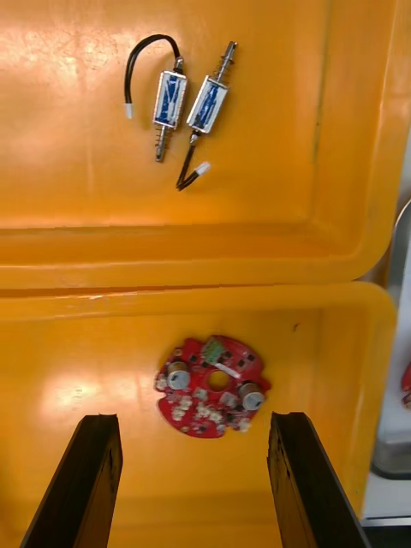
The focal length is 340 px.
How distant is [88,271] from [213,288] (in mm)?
69

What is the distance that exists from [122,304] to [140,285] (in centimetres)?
1.6

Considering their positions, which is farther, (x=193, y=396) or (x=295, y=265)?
(x=193, y=396)

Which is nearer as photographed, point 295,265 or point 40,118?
point 295,265

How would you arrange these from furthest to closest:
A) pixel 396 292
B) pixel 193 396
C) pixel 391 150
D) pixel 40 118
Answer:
pixel 193 396, pixel 396 292, pixel 40 118, pixel 391 150

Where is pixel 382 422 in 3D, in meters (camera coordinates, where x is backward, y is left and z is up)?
(-0.292, -0.162, -0.138)

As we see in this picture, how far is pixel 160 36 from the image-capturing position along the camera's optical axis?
18.2 centimetres

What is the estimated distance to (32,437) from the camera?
0.298 metres

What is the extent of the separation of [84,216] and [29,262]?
0.062 meters

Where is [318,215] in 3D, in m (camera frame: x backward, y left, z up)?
(-0.231, -0.083, 0.035)

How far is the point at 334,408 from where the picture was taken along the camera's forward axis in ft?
0.817

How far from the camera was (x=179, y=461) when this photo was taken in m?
0.310

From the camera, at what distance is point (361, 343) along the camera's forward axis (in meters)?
0.204

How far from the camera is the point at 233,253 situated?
0.189 metres

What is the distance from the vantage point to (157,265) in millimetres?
181

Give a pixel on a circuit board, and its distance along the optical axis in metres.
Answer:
(213, 385), 0.278 metres

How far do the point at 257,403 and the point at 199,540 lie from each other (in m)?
0.184

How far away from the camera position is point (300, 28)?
0.202 meters
